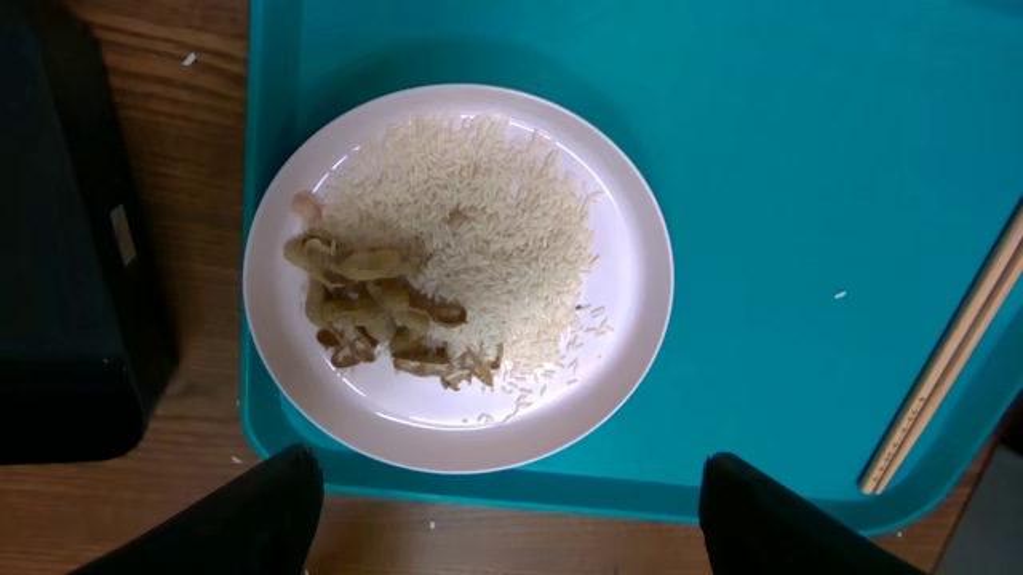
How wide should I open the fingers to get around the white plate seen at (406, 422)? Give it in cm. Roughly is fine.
18 cm.

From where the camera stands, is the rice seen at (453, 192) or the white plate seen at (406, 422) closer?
The rice.

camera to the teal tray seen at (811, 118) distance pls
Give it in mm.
230 mm.

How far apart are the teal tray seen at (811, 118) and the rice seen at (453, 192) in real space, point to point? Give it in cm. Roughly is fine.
16 cm.

